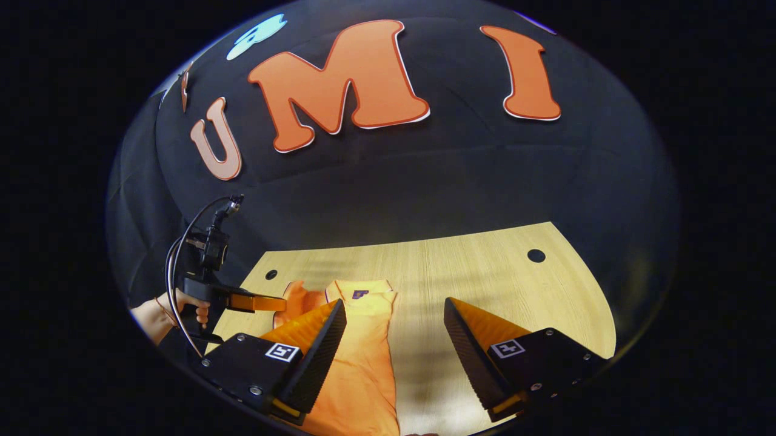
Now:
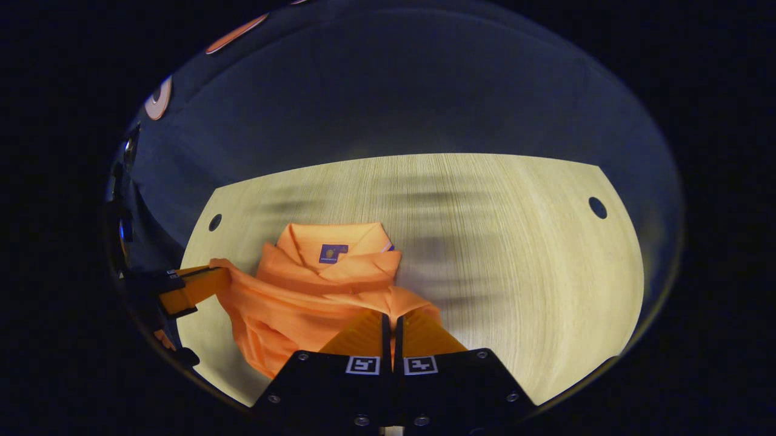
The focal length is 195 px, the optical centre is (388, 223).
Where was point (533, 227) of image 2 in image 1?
[475, 277]
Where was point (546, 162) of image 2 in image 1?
[497, 232]
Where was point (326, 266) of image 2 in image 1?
[356, 300]
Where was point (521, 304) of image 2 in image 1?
hidden
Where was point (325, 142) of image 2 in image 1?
[355, 233]
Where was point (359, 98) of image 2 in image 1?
[373, 211]
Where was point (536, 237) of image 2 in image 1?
[476, 282]
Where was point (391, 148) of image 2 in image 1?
[394, 237]
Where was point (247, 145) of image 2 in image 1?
[304, 228]
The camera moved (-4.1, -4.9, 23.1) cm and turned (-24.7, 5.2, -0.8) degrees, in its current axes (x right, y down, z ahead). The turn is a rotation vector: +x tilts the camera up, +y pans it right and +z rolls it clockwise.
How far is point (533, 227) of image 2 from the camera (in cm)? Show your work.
Match in image 1: (475, 277)
Lens distortion: too large to triangulate
Estimated depth ~ 22.0 cm
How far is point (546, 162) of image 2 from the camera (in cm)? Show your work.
Match in image 1: (497, 232)
Lens distortion: too large to triangulate
Estimated depth ~ 28.1 cm
